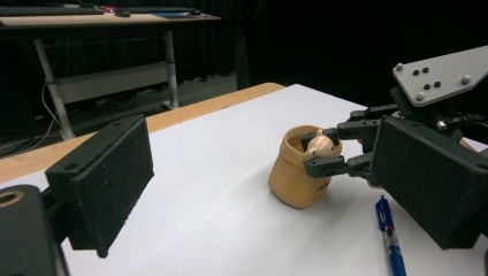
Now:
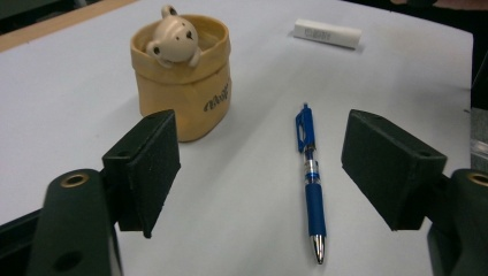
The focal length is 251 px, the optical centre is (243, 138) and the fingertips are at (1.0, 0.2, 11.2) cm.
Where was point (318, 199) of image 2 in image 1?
[401, 265]
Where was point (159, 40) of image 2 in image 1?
[316, 148]
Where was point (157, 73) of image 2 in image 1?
[301, 163]
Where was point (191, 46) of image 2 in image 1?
[330, 154]
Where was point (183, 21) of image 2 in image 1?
[329, 140]
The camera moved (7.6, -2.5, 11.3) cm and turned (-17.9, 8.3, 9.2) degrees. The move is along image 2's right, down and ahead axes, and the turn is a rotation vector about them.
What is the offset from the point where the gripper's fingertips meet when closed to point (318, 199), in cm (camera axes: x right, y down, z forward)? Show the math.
In image 1: (401, 265)
Lens distortion: small
Without the rotation = (401, 265) rotated by (17.9, -8.3, -9.2) degrees = (353, 153)
Shift in y = 153 - 199 = -46 px
Pixels from centre = 153 - 138 = 15 px
Depth = (focal length * move down - pixels from centre * move ahead) / shift = (251 * (-2.5) - 15 * 11.3) / (-46) = (-627.5 - 169.5) / (-46) = -797 / (-46) = 17.3 cm
Right of the camera = (x - centre x) * depth / focal length = (318 - 243) * 17.3 / 251 = 5.2 cm
Down from the camera = (y - centre y) * depth / focal length = (199 - 138) * 17.3 / 251 = 4.2 cm
Offset = (right, down, depth) - fingertips = (5.2, 4.2, 17.3) - (1.0, 0.2, 11.2) = (4.2, 4.0, 6.1) cm
Is that point where the fingertips would close? no
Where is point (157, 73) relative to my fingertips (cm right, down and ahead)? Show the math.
In image 1: (301, 163)
Lens distortion: small
Without the rotation = (301, 163) rotated by (17.9, -8.3, -9.2) degrees = (261, 77)
Shift in x = 261 - 157 = 104 px
Pixels from centre = 261 - 243 = 18 px
Depth = (focal length * move right - pixels from centre * move ahead) / shift = (251 * 7.6 - 18 * 11.3) / 104 = (1907.6 - 203.4) / 104 = 1704.2 / 104 = 16.4 cm
Right of the camera = (x - centre x) * depth / focal length = (157 - 243) * 16.4 / 251 = -5.6 cm
Down from the camera = (y - centre y) * depth / focal length = (73 - 138) * 16.4 / 251 = -4.2 cm
Offset = (right, down, depth) - fingertips = (-5.6, -4.2, 16.4) - (1.0, 0.2, 11.2) = (-6.6, -4.4, 5.2) cm
Is that point where the fingertips would close? no
